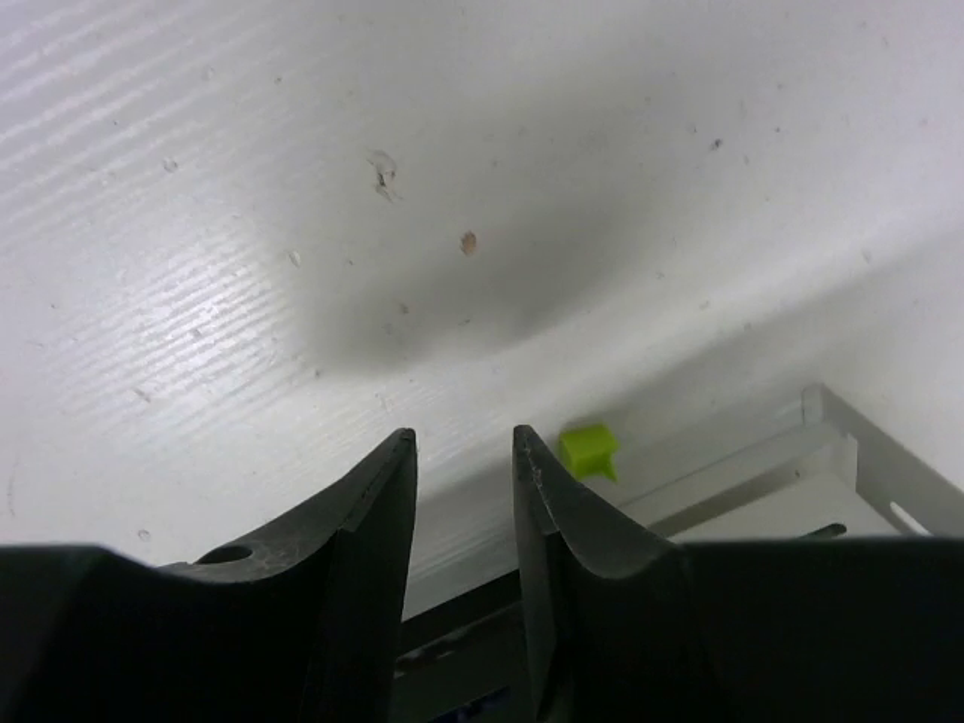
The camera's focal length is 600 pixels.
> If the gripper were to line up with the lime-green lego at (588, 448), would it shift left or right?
right
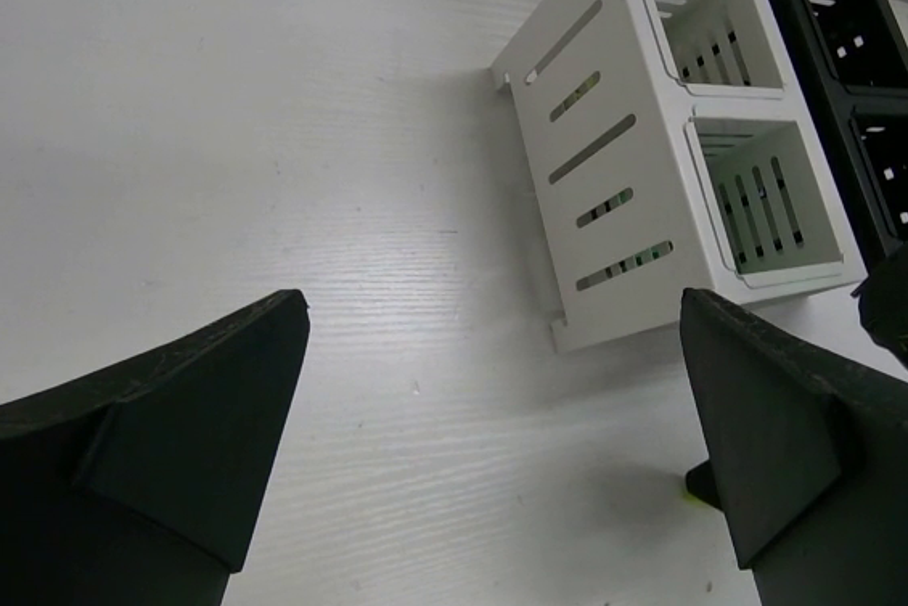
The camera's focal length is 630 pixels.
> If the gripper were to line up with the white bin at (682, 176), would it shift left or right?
right
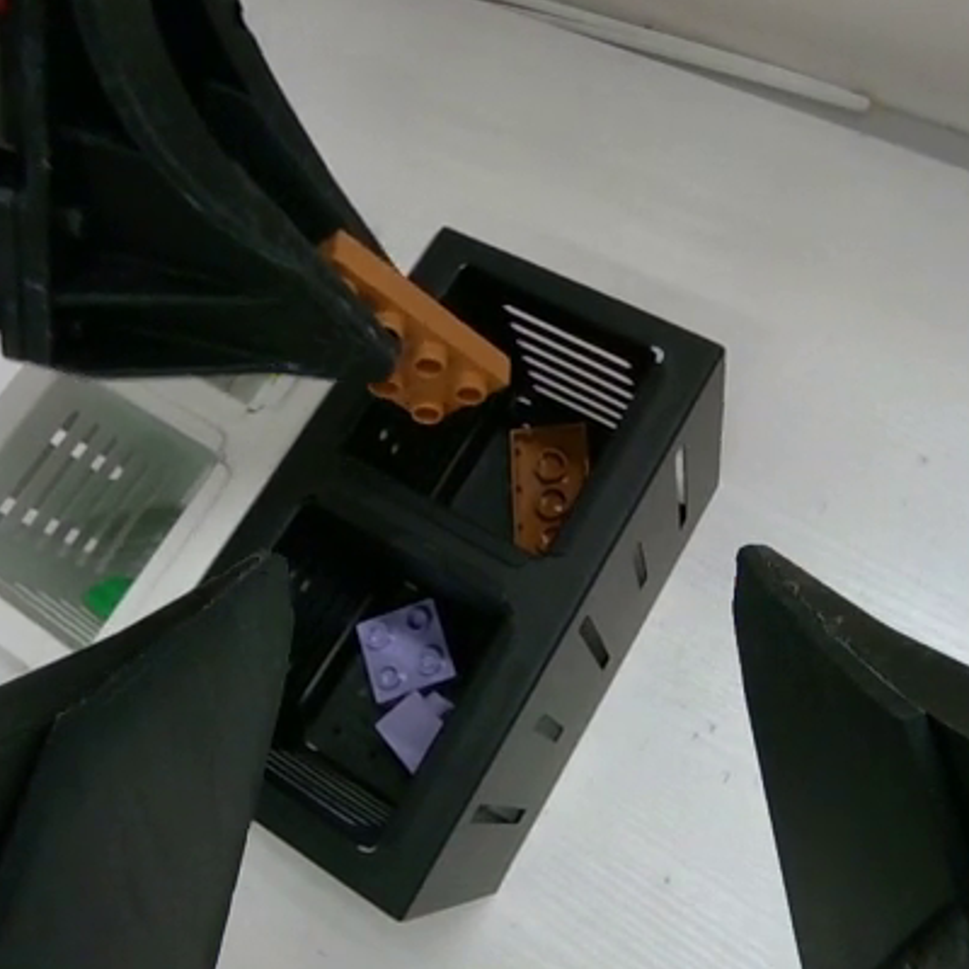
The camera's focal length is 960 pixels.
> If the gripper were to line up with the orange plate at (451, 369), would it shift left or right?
left
